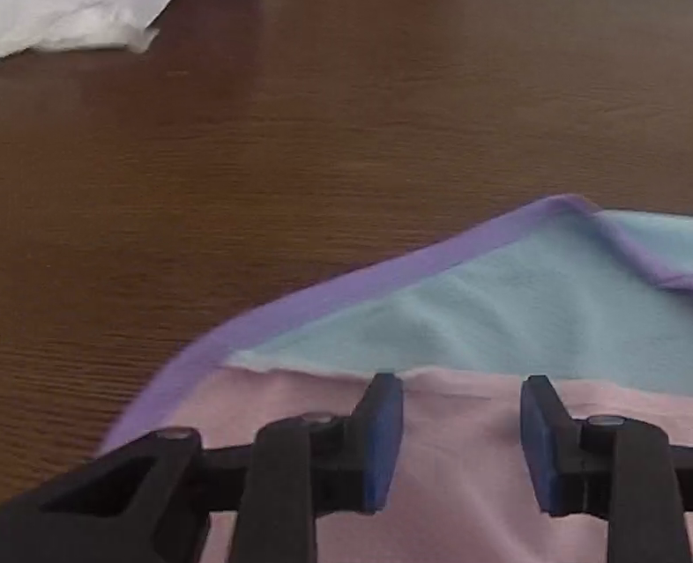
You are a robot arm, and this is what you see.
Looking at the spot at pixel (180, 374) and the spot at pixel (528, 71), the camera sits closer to the spot at pixel (180, 374).
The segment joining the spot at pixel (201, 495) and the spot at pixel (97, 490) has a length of 1.6 centimetres.
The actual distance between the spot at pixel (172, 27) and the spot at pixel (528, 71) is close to 19.3 centimetres.
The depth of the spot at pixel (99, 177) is 24.6 centimetres.
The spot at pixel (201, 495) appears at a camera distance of 9.2 centimetres.
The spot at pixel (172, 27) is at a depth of 33.2 centimetres.
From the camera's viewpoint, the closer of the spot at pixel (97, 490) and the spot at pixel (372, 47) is the spot at pixel (97, 490).
